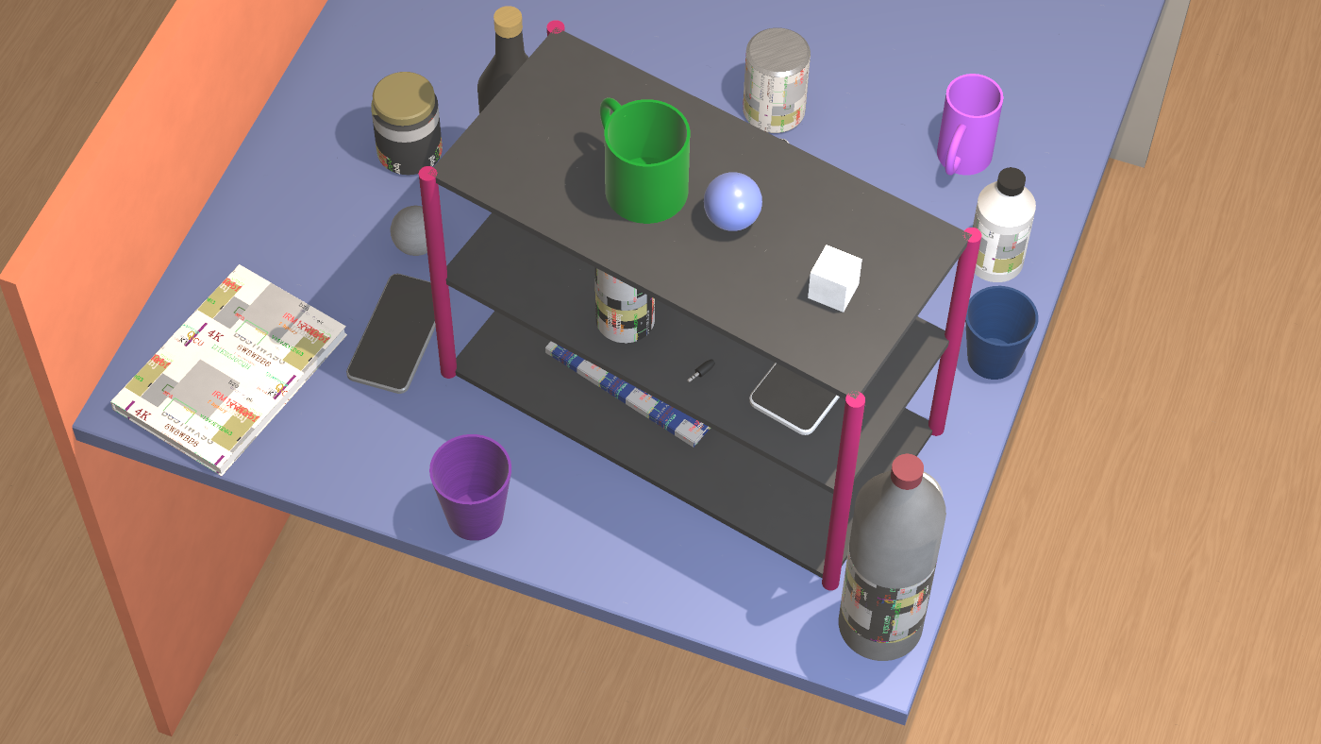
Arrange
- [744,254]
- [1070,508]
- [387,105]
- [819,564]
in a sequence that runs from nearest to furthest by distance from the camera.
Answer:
[744,254] < [819,564] < [387,105] < [1070,508]

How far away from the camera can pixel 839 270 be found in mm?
2417

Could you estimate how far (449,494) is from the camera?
271.0 centimetres

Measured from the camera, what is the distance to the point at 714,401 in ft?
8.496

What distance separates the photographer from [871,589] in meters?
2.519

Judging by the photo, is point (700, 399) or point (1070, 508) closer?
point (700, 399)

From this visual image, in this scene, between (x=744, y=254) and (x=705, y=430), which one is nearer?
(x=744, y=254)

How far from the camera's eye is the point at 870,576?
2.500 metres

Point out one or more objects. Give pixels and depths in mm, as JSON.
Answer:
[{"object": "phone", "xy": [395, 335], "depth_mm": 2840}, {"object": "mug", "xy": [969, 124], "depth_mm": 2905}]

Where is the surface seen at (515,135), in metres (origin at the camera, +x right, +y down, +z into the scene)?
(-0.145, -0.236, 2.555)

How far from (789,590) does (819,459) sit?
19.0cm

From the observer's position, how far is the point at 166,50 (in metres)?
2.714

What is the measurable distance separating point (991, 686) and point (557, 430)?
0.954 m

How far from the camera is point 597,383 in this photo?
110.27 inches

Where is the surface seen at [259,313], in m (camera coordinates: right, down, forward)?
(-0.445, -0.064, 2.843)

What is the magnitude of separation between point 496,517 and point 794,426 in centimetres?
34.0

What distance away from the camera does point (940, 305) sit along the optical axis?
9.450 feet

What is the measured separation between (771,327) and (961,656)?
1.181 meters
